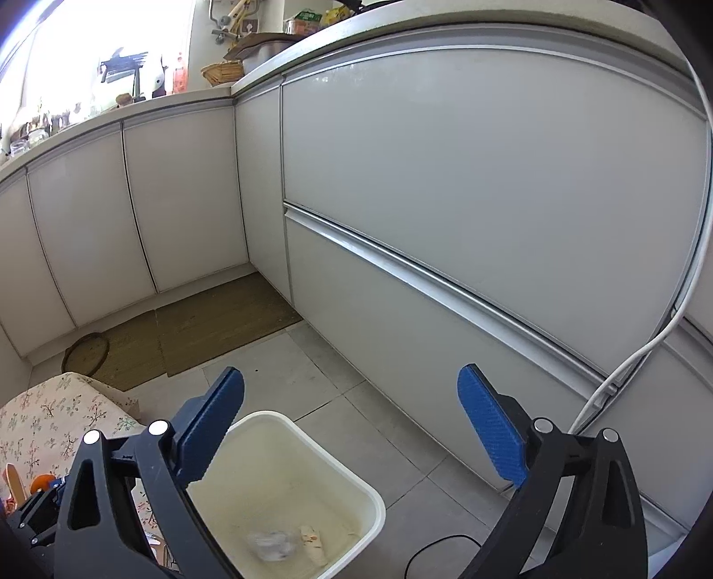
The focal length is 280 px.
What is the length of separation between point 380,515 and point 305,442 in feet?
0.426

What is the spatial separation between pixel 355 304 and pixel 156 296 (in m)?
0.830

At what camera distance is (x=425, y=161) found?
0.296m

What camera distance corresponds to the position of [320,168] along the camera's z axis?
18.52 inches

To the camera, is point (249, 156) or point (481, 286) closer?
point (481, 286)

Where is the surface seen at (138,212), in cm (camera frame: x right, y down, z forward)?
(-70.4, -27.2, 68.0)

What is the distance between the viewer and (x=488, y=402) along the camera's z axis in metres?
0.082

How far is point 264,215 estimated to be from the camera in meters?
0.763

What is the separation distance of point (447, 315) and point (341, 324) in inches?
11.67

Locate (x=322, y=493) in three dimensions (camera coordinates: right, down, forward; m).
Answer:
(-0.049, 0.342, 0.380)

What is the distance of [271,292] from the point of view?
40.42 inches

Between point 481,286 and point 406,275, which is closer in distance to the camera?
point 481,286

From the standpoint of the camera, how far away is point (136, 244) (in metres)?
0.719

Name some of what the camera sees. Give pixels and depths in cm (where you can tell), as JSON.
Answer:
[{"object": "black cable", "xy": [433, 544]}, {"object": "paper ball", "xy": [272, 543]}, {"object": "white cable", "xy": [678, 318]}, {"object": "bin", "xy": [278, 483], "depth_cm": 40.3}]

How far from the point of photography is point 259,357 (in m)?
0.752

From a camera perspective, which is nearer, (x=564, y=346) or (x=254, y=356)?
(x=564, y=346)

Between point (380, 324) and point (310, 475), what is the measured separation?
0.969ft

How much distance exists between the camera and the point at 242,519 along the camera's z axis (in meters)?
0.347
